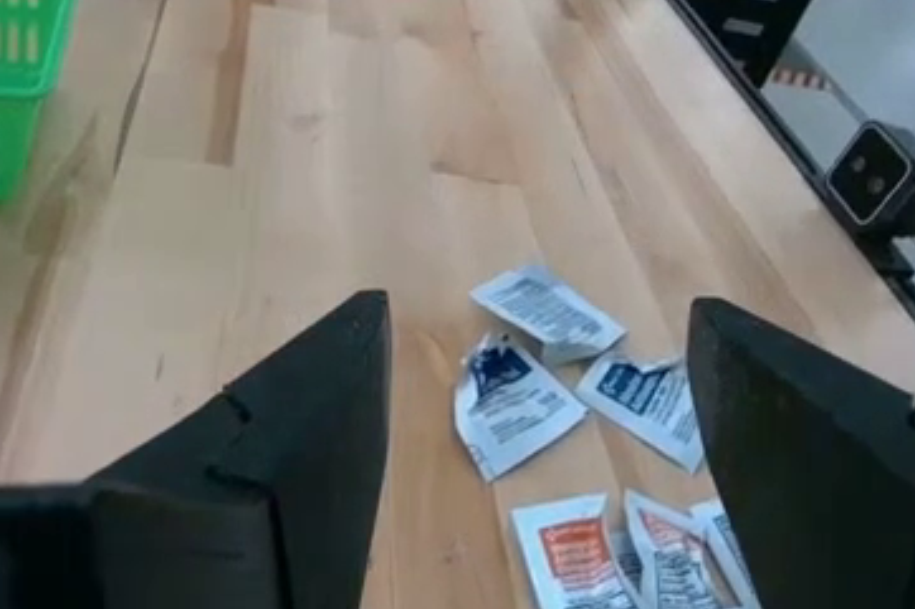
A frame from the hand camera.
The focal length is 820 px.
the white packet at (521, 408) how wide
Something like 37mm.

